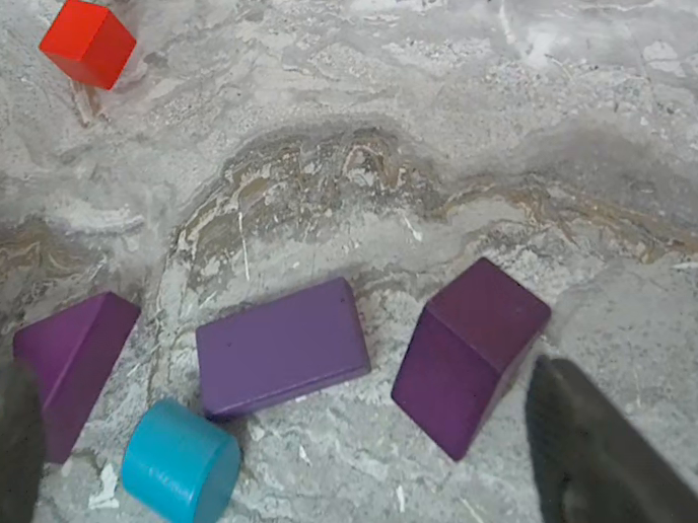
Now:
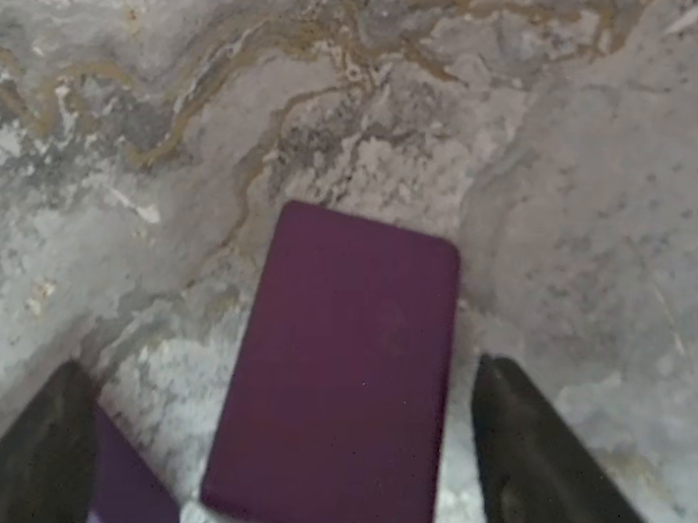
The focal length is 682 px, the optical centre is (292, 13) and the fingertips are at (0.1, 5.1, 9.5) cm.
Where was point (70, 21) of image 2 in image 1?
[418, 146]
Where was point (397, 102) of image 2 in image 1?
[546, 241]
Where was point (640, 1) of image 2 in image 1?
[665, 249]
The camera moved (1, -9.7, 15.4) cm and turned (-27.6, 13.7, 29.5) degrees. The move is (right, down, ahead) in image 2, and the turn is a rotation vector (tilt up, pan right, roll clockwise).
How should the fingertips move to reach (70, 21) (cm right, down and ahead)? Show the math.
Match in image 1: (418, 146)
Lens distortion: small
Corrected for the turn = (418, 146) rotated by (27.6, -13.7, -29.5) degrees = (223, -216)
Disparity in y = -216 − 21 = -237 px
Pixels from centre = -216 − 13 = -229 px
Depth = (focal length × move down − pixels from centre × move ahead) ÷ disparity = (682 × (-9.7) − (-229) × 15.4) ÷ (-237) = (-6615.4 − (-3526.6)) ÷ (-237) = -3088.8 ÷ (-237) = 13.0 cm
Right of the camera = (x − centre x) × depth ÷ focal length = (70 − 292) × 13.0 ÷ 682 = -4.2 cm
Down from the camera = (y − centre y) × depth ÷ focal length = (21 − 13) × 13.0 ÷ 682 = 0.2 cm
From the fingertips = (right, down, depth) − fingertips = (-4.2, 0.2, 13.0) − (0.1, 5.1, 9.5) = (-4.3, -4.9, 3.5) cm
Between the fingers? no
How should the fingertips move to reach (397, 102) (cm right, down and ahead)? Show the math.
Match in image 1: (546, 241)
Lens distortion: small
Corrected for the turn = (546, 241) rotated by (27.6, -13.7, -29.5) degrees = (367, -192)
Disparity in y = -192 − 102 = -294 px
Pixels from centre = -192 − 13 = -205 px
Depth = (focal length × move down − pixels from centre × move ahead) ÷ disparity = (682 × (-9.7) − (-205) × 15.4) ÷ (-294) = (-6615.4 − (-3157)) ÷ (-294) = -3458.4 ÷ (-294) = 11.8 cm
Right of the camera = (x − centre x) × depth ÷ focal length = (397 − 292) × 11.8 ÷ 682 = 1.8 cm
Down from the camera = (y − centre y) × depth ÷ focal length = (102 − 13) × 11.8 ÷ 682 = 1.5 cm
From the fingertips = (right, down, depth) − fingertips = (1.8, 1.5, 11.8) − (0.1, 5.1, 9.5) = (1.7, -3.6, 2.3) cm
Between the fingers? no
